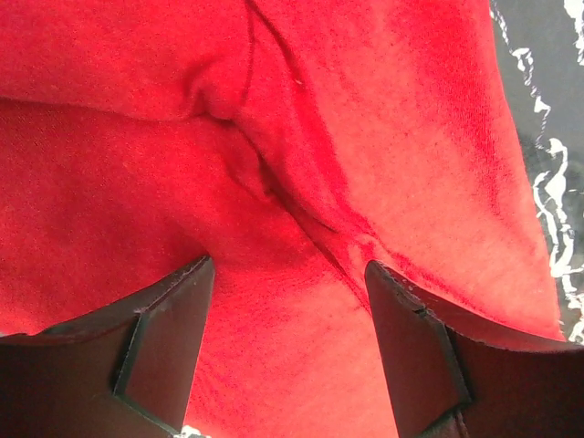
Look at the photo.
the red cloth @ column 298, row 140 ahead of fingertips along the approach axis ... 2.8 cm
hand lateral shift for the red cloth ... 0.4 cm right
